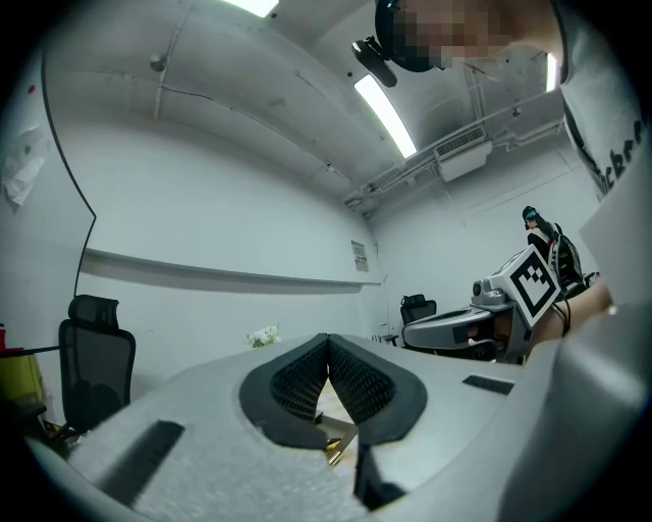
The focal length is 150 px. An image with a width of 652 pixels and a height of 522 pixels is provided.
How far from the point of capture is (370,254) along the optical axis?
300.1 centimetres

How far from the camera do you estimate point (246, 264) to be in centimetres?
129.4

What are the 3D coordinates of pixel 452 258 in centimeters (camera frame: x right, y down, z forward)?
(214.6, -0.3, 214.7)

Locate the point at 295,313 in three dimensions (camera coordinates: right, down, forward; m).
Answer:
(-0.320, 0.608, 1.631)

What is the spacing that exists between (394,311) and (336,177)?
266.3 cm

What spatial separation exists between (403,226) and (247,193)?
2778 millimetres

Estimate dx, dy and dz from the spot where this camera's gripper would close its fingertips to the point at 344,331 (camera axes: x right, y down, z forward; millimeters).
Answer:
(274, 984, 1933)

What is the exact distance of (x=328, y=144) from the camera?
77.19 inches

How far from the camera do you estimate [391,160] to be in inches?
88.58

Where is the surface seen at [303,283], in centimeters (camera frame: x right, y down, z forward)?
(-26.4, 30.7, 183.3)

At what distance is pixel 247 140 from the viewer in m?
1.555

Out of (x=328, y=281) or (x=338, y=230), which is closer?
(x=328, y=281)

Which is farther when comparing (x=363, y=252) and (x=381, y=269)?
(x=381, y=269)

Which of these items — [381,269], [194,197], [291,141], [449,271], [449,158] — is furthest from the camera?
[381,269]

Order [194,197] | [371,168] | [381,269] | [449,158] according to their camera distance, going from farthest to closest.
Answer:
1. [381,269]
2. [371,168]
3. [449,158]
4. [194,197]

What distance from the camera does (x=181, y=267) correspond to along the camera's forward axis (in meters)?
0.953

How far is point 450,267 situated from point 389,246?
1.234m

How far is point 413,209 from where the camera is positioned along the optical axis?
2.735 metres

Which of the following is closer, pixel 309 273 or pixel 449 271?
pixel 309 273

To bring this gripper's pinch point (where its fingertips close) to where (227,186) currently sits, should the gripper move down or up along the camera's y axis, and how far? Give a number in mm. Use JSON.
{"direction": "up", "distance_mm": 811}

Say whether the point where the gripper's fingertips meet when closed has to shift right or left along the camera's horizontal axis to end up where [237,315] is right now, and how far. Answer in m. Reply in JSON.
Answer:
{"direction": "left", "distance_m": 0.781}

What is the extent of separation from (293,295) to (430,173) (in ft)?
10.887

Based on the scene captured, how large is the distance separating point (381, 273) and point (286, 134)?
2890 millimetres

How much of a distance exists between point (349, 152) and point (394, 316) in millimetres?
2993

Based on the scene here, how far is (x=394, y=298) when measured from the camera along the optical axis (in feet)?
9.110

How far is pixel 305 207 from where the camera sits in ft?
6.877

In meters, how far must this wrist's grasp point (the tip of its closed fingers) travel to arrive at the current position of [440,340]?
0.133
